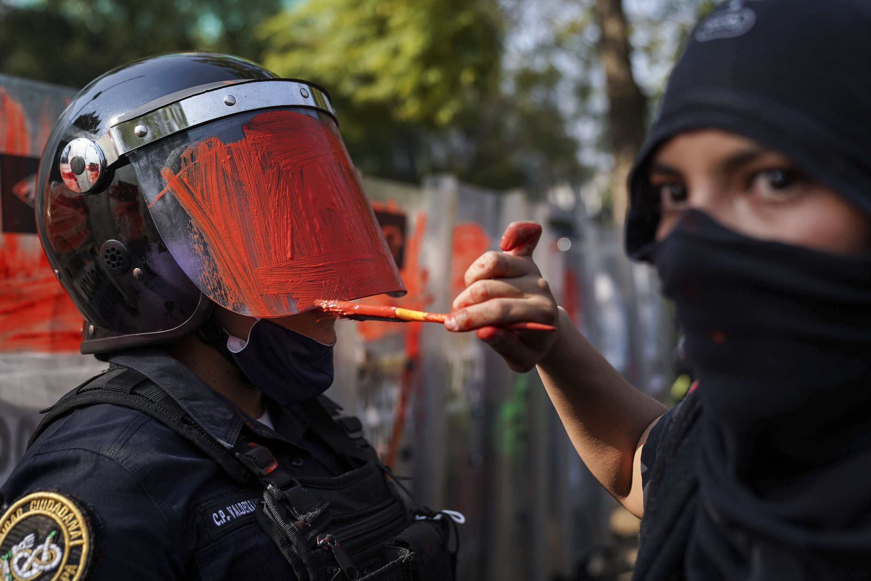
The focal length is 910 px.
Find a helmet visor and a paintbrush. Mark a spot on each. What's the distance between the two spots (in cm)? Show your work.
Helmet visor: at (267, 212), depth ≈ 94.3 cm
Paintbrush: at (405, 314), depth ≈ 81.0 cm
Offset in the image plane ≈ 17.9 cm
Depth offset = 94.3 − 81.0 = 13.3 cm
Straight-line distance = √(offset in the image plane² + depth offset²) = √(17.9² + 13.3²) = 22.3 cm
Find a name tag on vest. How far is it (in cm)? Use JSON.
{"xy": [229, 512], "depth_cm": 84.0}
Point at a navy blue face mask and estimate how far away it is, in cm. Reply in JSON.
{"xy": [286, 363], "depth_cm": 94.6}
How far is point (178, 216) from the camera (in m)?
0.934
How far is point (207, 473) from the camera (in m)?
0.849
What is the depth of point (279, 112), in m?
0.985
